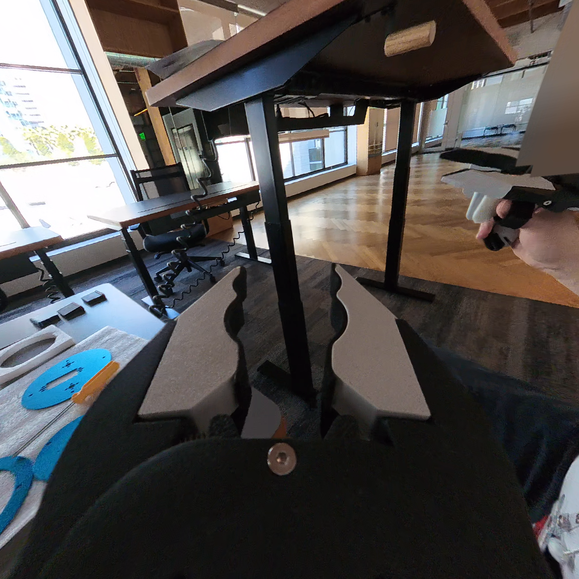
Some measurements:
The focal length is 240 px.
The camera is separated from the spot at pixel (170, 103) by 69 centimeters.
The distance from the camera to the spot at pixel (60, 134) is 267 centimeters.
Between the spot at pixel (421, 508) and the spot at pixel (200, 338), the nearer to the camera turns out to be the spot at pixel (421, 508).
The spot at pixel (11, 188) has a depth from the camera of 249 centimeters.
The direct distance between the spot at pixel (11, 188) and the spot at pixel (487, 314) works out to 430 centimeters.
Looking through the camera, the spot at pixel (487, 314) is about 141 centimeters away.
